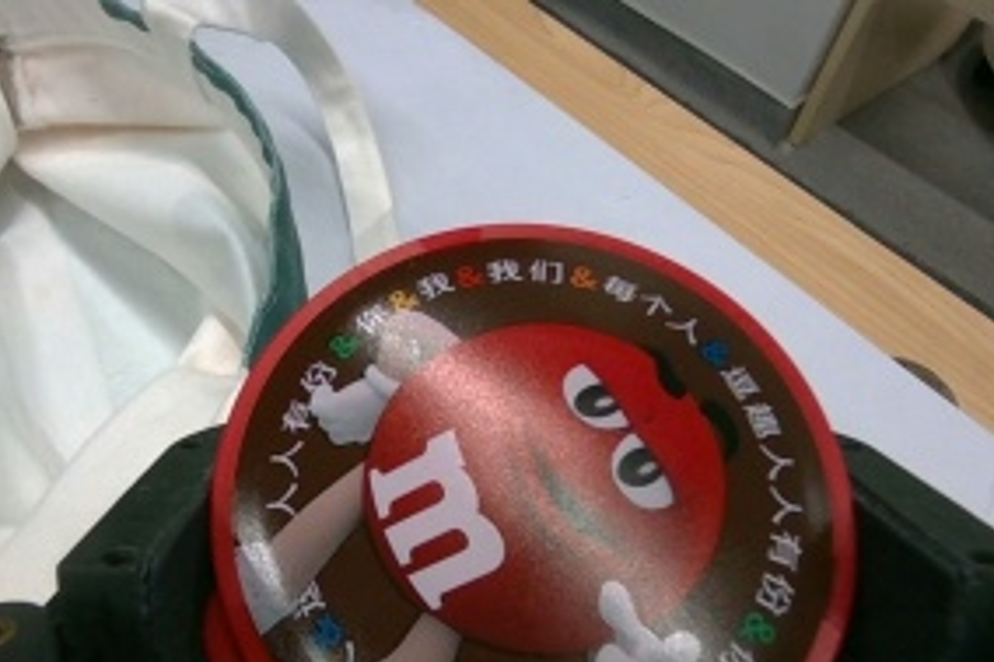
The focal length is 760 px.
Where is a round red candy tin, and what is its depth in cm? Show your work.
Position in the image: (533, 527)
Opposite edges: (215, 530), (852, 530)
Size in pixels = 852 - 215 = 637 px
True size ≈ 6.6 cm
Distance from the camera = focal length × true size / size in pixels = 760 × 6.6 / 637 = 7.9 cm
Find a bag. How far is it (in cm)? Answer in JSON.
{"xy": [8, 271], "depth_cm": 34.8}
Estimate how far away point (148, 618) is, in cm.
6.6
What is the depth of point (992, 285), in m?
1.235
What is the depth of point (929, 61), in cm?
158.5
